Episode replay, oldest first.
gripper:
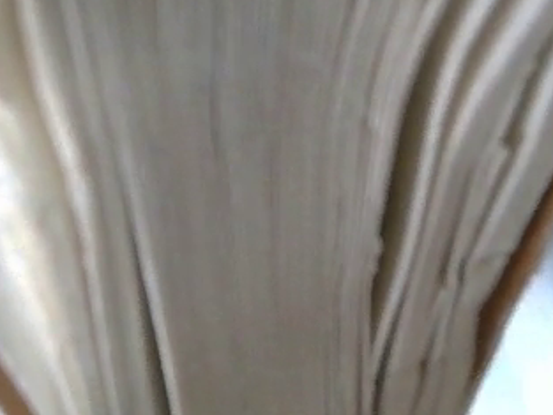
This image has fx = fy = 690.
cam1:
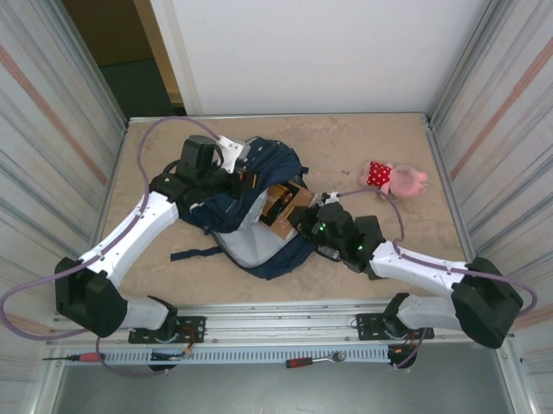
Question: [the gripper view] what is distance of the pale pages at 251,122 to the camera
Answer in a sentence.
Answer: Seen from the camera, the pale pages at 251,122 lie at a depth of 5.2 centimeters.

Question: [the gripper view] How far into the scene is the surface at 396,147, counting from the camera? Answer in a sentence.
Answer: The distance from the camera to the surface at 396,147 is 5.6 centimeters.

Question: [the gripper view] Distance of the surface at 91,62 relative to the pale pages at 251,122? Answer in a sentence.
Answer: The Euclidean distance from the pale pages at 251,122 to the surface at 91,62 measures 1.2 centimeters.

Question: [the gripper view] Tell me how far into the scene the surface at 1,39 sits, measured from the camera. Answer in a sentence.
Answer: The camera depth at the surface at 1,39 is 4.9 centimeters.

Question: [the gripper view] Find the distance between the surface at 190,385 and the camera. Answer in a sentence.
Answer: The camera's distance to the surface at 190,385 comes out to 5.4 centimeters.

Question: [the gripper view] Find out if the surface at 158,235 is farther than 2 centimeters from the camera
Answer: yes

